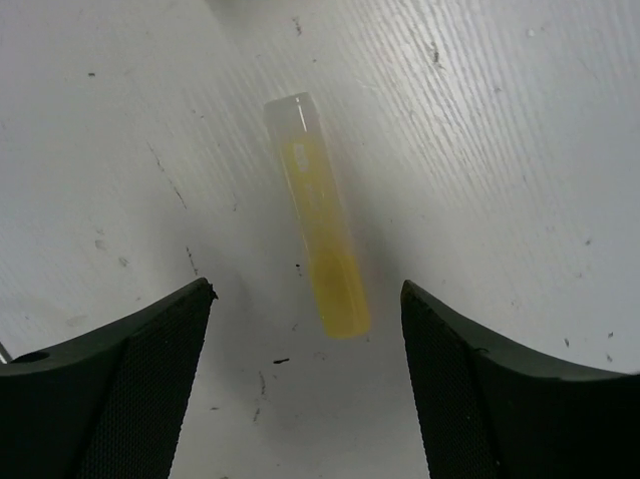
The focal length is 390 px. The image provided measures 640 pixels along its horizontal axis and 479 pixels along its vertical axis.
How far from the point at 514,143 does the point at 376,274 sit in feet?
0.283

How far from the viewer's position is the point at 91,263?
216 mm

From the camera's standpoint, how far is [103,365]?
0.077 metres

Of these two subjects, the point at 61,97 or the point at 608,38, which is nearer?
the point at 608,38

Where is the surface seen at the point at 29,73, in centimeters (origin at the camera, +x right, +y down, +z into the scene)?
(-14.4, -8.3, 19.5)

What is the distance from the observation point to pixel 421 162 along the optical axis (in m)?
0.181

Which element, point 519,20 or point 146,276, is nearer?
point 519,20

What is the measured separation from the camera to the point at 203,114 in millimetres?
188

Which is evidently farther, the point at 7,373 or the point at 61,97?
the point at 61,97

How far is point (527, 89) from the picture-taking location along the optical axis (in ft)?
0.551

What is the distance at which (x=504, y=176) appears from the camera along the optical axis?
17.8 cm

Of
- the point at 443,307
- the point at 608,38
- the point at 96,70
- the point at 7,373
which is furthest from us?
the point at 96,70

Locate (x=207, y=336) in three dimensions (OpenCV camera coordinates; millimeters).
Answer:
(-63, 54, 218)

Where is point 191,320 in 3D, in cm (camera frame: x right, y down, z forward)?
(-4.2, 2.7, 12.9)

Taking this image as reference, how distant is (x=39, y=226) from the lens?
21.5cm

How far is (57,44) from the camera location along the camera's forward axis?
18.9 cm

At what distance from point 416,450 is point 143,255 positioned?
186 mm

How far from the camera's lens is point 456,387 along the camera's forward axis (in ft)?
0.289

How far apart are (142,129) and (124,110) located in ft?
0.041

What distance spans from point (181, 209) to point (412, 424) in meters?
0.170

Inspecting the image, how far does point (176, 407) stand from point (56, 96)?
17.1 cm

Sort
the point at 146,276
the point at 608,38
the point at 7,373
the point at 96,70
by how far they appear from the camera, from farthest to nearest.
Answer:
the point at 146,276, the point at 96,70, the point at 608,38, the point at 7,373

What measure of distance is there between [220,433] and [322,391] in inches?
2.81
